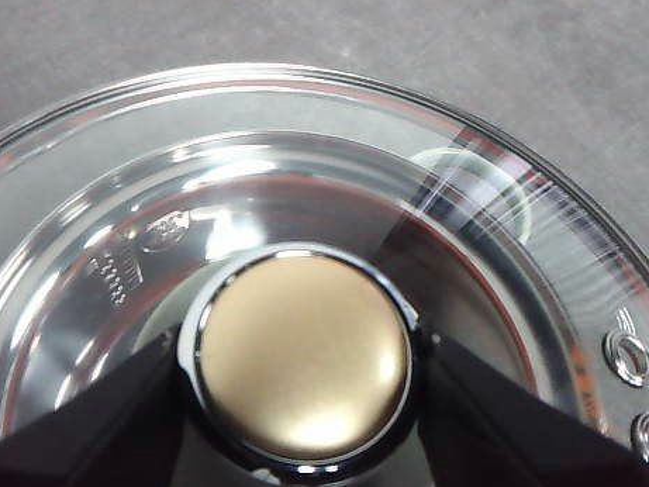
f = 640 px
**What's the camera depth reading for the point at <377, 387>?**
109 millimetres.

**Which object has the greater depth, the point at <118, 197> or the point at <75, 420>?**
The point at <118, 197>.

**Tell me the distance between the camera and the point at <158, 279>.**
188 millimetres.

